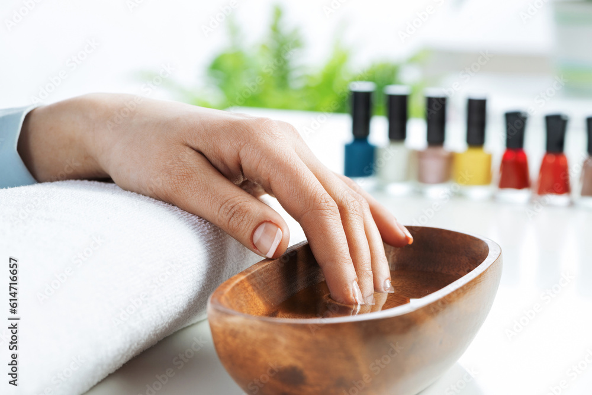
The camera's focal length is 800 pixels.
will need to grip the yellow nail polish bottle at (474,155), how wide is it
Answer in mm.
24 millimetres
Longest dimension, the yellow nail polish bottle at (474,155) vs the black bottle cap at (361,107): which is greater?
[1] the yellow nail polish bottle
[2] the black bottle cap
1
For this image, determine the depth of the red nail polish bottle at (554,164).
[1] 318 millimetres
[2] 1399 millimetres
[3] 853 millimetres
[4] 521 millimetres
4
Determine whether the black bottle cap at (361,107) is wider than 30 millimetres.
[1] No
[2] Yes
1
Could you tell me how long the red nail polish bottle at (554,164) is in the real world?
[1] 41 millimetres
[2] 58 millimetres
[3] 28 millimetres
2
